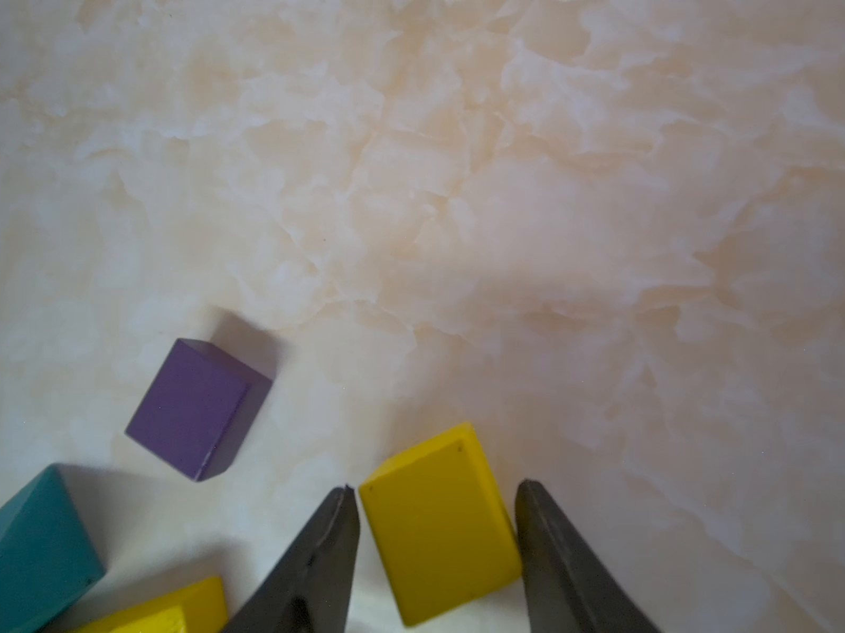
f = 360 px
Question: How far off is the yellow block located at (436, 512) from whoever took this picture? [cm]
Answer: 8.3 centimeters.

